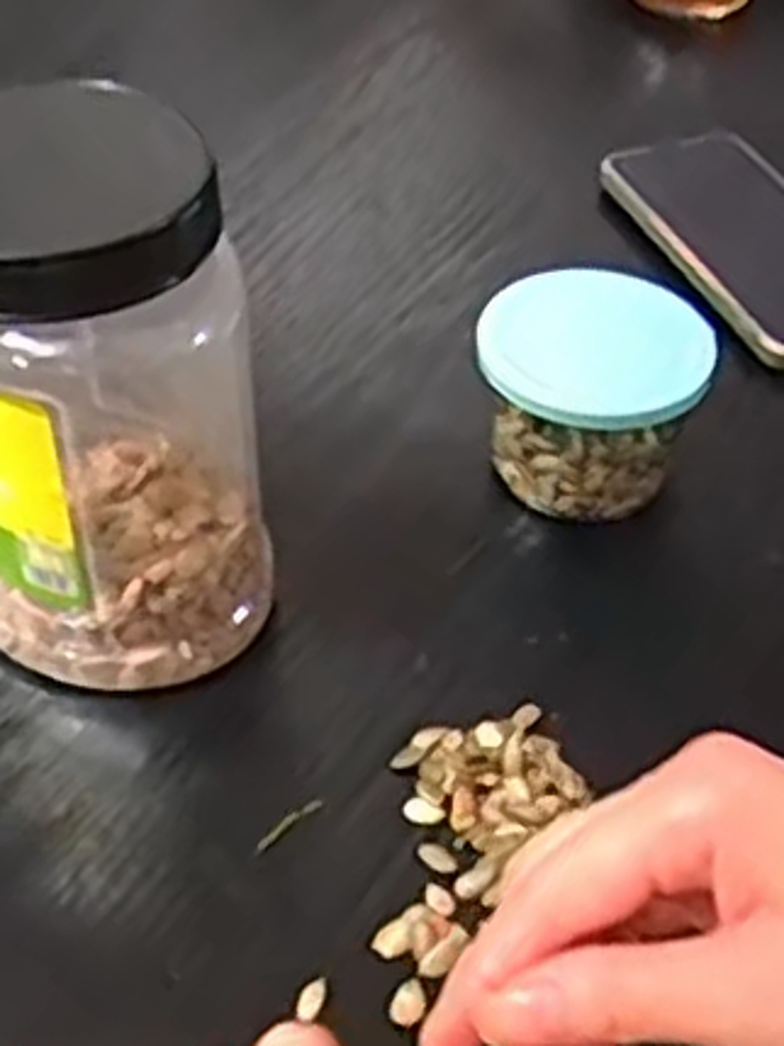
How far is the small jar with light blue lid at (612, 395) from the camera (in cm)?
52.9
